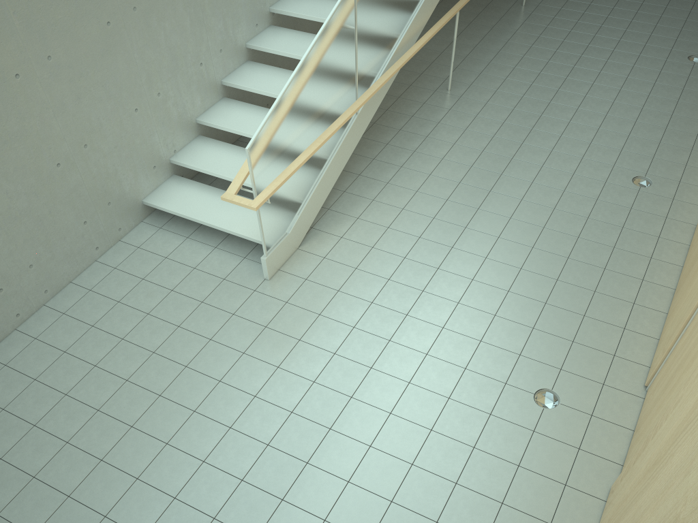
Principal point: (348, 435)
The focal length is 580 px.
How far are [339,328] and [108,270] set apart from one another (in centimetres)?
222

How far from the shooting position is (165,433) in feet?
13.7

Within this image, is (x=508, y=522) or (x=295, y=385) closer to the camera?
(x=508, y=522)

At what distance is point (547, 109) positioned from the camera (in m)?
6.58

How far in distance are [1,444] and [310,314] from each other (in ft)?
8.23

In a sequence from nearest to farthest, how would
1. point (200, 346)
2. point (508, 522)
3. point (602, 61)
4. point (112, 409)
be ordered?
point (508, 522) < point (112, 409) < point (200, 346) < point (602, 61)

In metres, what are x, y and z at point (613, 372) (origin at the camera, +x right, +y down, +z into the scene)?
(2.00, -0.47, 4.38)

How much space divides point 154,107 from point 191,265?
1450 millimetres

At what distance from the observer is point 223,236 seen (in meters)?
5.42

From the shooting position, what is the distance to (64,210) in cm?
478

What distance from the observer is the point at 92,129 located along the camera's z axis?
4.72 m

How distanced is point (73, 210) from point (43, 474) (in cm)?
233

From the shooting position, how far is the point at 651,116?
644 centimetres

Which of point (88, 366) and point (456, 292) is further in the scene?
point (456, 292)

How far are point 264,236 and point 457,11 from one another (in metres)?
3.64

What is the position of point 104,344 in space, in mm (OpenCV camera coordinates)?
(-1974, -731, 4677)

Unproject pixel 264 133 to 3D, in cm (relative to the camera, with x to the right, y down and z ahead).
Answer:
(-62, -221, 424)

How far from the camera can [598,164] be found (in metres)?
5.93

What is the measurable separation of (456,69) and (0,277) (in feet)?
19.2

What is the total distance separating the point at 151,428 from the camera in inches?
165

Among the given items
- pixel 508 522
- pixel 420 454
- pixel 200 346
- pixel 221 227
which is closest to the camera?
pixel 508 522

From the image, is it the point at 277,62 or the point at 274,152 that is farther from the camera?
the point at 277,62

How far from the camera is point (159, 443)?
4116mm
